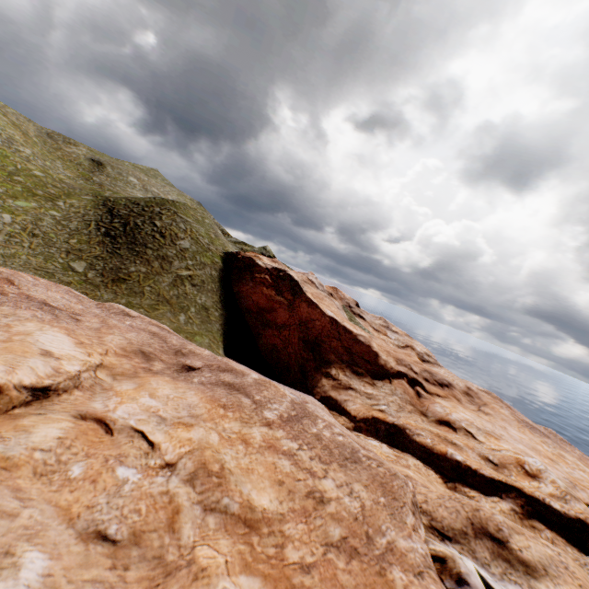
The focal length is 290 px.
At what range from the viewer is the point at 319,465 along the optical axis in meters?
14.2

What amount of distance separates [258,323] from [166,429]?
783 inches

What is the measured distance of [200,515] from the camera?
1086 centimetres

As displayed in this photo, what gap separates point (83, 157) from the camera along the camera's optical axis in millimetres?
57281

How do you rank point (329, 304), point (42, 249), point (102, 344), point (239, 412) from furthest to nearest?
point (329, 304), point (42, 249), point (102, 344), point (239, 412)

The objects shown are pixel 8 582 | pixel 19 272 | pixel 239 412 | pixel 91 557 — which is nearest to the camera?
pixel 8 582

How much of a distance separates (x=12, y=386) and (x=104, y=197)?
1359 inches

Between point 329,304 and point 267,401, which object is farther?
point 329,304

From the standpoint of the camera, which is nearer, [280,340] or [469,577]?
[469,577]

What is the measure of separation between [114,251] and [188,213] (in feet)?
42.9

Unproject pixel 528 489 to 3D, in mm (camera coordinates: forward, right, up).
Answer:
(20984, 16689, -13869)

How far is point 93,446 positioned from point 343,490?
424 inches

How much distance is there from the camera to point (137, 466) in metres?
11.9

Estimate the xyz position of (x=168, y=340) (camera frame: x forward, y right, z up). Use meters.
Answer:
(20.81, -8.88, -3.22)

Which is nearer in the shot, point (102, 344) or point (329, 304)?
point (102, 344)

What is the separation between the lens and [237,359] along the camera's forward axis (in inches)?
1117

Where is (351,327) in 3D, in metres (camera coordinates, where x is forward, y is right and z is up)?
(33.00, 6.34, -3.66)

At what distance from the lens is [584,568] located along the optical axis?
17.2 m

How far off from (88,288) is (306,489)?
74.6ft

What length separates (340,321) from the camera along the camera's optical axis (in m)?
32.6

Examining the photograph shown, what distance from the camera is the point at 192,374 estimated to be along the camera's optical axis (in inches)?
725

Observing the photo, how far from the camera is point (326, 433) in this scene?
53.8 ft

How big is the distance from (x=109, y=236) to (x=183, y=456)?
25477 millimetres
